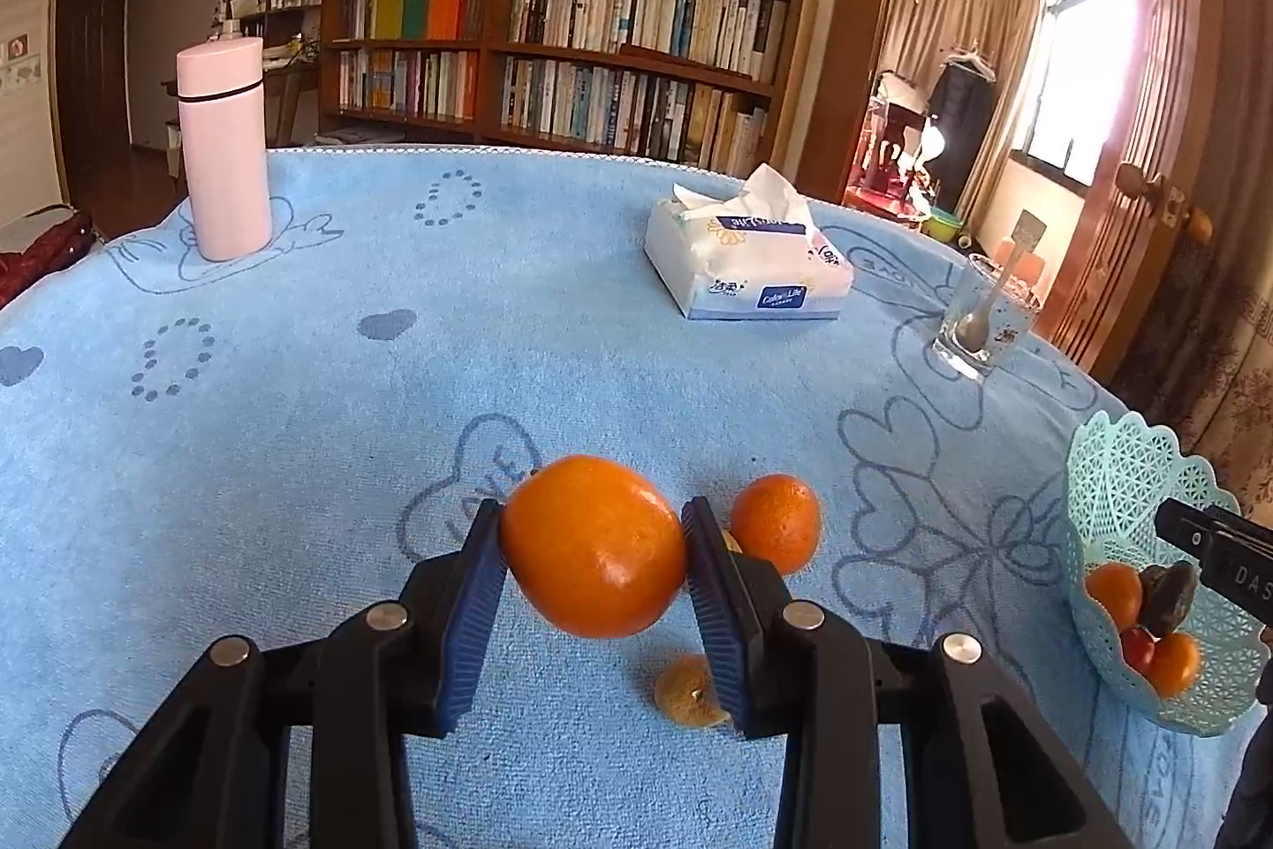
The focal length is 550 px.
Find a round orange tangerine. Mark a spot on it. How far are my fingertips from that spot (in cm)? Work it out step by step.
Where the fingertips would meet: at (592, 515), depth: about 13.1 cm
Round orange tangerine: at (594, 547), depth: about 10.1 cm
Forward = object depth - fingertip depth = 10.1 - 13.1 = -3.0 cm
Right of the fingertips: about 0.0 cm
Down from the fingertips: about -0.1 cm
Total distance = sqrt(forward^2 + right^2 + down^2) = sqrt((-3.0)^2 + 0.0^2 + (-0.1)^2) = 3.0 cm
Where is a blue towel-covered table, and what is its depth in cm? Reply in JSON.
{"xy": [336, 410], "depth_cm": 23.0}
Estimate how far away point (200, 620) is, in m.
0.141
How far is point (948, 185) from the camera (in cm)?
364.8
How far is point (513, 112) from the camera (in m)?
1.424
